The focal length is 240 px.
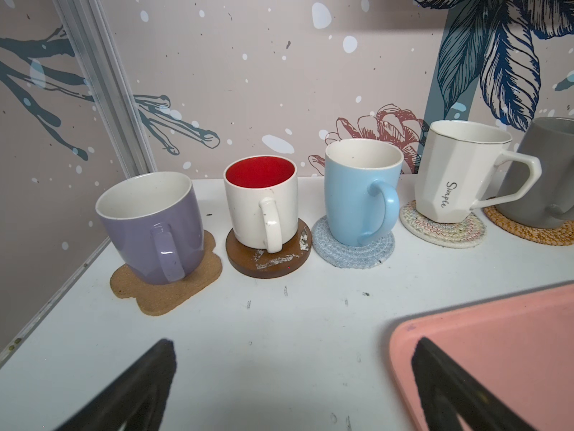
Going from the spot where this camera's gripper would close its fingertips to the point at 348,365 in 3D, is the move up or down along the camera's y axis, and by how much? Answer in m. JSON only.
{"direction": "down", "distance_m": 0.065}

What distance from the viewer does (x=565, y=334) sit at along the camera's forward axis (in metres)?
0.208

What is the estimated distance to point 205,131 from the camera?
1.514 ft

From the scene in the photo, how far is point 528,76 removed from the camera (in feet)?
1.363

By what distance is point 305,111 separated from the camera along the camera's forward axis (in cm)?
44.6

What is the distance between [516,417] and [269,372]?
0.170 meters

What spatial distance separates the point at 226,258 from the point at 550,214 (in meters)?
0.398

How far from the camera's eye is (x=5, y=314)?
27.4 cm

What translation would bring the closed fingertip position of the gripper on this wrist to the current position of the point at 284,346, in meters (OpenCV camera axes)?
(-0.003, 0.057, 0.118)

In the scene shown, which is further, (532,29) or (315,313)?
(532,29)

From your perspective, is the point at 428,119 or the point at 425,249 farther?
the point at 428,119

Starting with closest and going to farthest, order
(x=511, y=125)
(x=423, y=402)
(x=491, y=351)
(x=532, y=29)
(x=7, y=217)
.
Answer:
1. (x=423, y=402)
2. (x=491, y=351)
3. (x=7, y=217)
4. (x=532, y=29)
5. (x=511, y=125)

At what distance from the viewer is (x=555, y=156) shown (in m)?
0.270

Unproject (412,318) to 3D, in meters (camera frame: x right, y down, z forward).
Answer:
(0.119, 0.091, 0.229)

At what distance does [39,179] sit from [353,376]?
1.362 feet

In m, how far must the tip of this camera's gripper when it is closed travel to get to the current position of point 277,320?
0.145

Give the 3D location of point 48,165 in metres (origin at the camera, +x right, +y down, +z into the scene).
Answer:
(-0.312, -0.061, 0.322)

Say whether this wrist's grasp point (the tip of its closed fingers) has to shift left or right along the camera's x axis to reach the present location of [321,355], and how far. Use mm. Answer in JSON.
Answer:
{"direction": "right", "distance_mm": 28}

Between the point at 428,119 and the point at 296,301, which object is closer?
the point at 296,301

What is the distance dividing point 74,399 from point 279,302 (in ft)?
0.563

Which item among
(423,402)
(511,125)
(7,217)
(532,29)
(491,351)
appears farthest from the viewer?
(511,125)

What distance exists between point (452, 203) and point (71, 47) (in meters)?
0.567

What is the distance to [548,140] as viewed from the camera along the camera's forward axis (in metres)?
0.271

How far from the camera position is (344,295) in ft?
0.828

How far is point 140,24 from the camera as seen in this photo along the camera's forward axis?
37.6 cm

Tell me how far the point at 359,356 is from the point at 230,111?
41.0cm

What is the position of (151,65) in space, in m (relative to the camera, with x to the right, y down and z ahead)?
(-0.226, -0.235, 0.406)
